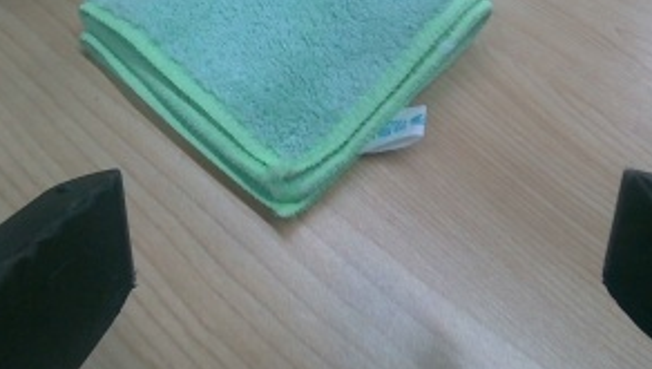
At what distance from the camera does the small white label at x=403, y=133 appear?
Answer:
I'd estimate 6.9 in.
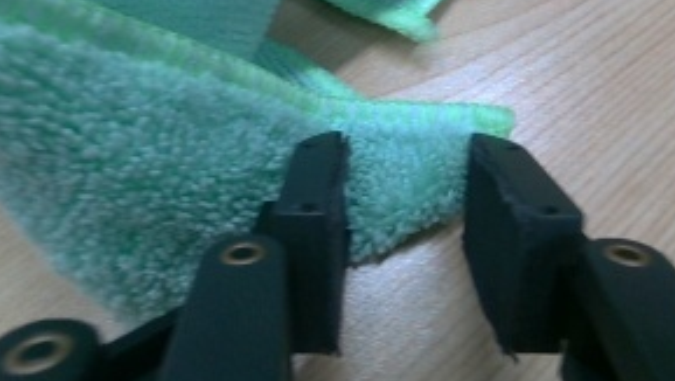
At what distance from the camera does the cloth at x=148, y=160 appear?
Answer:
I'd estimate 3.4 in.
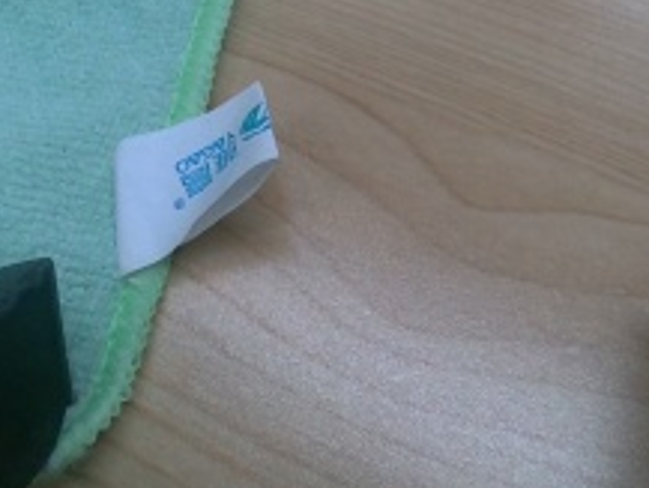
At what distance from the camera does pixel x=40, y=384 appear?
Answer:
I'd estimate 3.0 in.
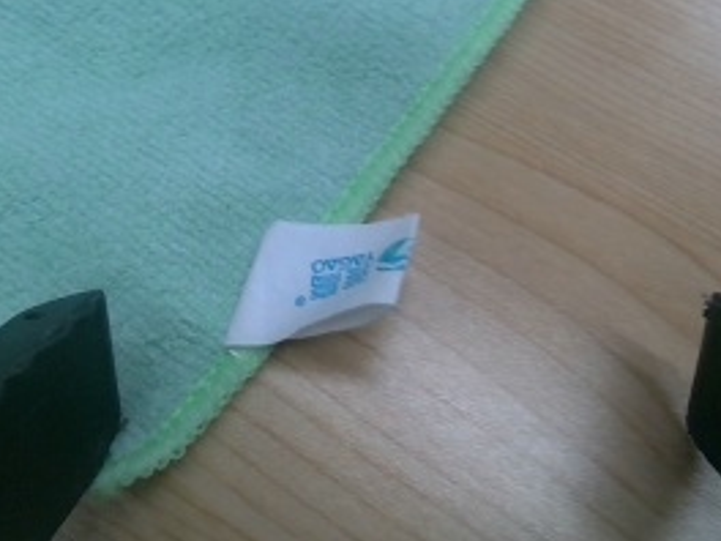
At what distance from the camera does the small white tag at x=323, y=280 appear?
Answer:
I'd estimate 4.1 in.
